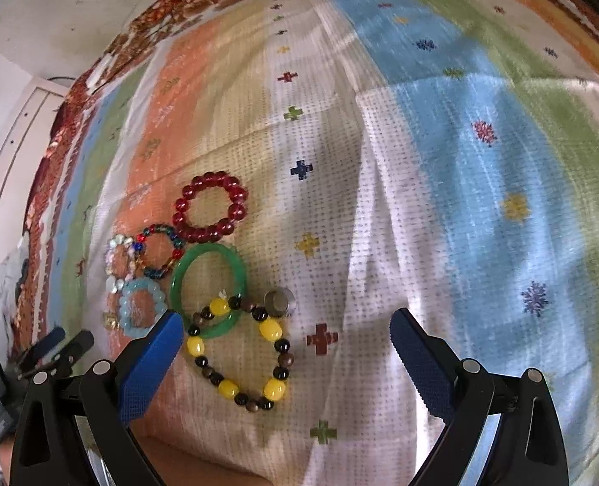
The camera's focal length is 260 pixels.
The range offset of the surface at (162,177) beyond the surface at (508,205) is 120 millimeters.
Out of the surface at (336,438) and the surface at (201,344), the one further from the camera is the surface at (201,344).
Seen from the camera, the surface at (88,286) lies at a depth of 248 millimeters.
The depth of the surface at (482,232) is 128 millimeters.
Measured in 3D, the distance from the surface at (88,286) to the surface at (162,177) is 177 millimeters.
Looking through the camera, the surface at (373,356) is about 131 millimeters away.
